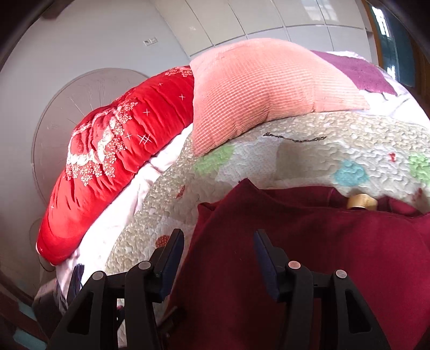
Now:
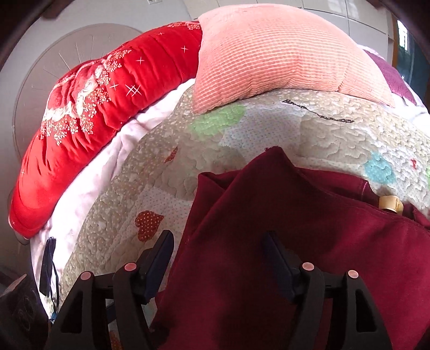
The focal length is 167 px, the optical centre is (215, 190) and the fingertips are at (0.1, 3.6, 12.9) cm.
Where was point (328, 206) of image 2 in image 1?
[296, 216]
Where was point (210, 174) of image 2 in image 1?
[206, 203]
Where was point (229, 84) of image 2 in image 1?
[217, 130]
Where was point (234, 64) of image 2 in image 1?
[219, 112]
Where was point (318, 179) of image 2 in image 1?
[285, 196]
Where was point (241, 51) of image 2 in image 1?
[222, 100]
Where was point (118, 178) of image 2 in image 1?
[139, 212]
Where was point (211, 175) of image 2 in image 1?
[207, 204]
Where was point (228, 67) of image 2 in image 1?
[215, 116]
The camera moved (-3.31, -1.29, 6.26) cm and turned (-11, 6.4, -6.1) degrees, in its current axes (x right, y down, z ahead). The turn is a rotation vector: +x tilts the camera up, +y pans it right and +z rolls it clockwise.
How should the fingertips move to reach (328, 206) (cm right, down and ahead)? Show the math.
Match in image 1: (296, 216)
Lens distortion: too large to triangulate
Depth by eye ≈ 11.1 cm
Right of the camera ≈ 9.1 cm
Down from the camera ≈ 1.3 cm
Offset = (right, down, depth) − fingertips = (9.1, 1.3, 11.1) − (0.1, 3.6, 12.9) = (9.0, -2.3, -1.8) cm
Between the fingers? no
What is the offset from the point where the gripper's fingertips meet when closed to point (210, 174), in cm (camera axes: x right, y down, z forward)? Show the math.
Match in image 1: (206, 203)
Lens distortion: small
Without the rotation = (206, 203) rotated by (11, -6.4, 6.1) degrees = (187, 169)
Disparity in x = 187 − 210 = -23 px
Pixels from centre = 187 − 215 = -28 px
Depth = (focal length × move right − pixels from centre × move ahead) ÷ disparity = (167 × (-3.31) − (-28) × 6.26) ÷ (-23) = (-552.77 − (-175.28)) ÷ (-23) = -377.49 ÷ (-23) = 16.4 cm
Right of the camera = (x − centre x) × depth ÷ focal length = (210 − 215) × 16.4 ÷ 167 = -0.5 cm
Down from the camera = (y − centre y) × depth ÷ focal length = (174 − 190) × 16.4 ÷ 167 = -1.6 cm
Offset = (right, down, depth) − fingertips = (-0.5, -1.6, 16.4) − (0.1, 3.6, 12.9) = (-0.6, -5.2, 3.5) cm
Between the fingers? no
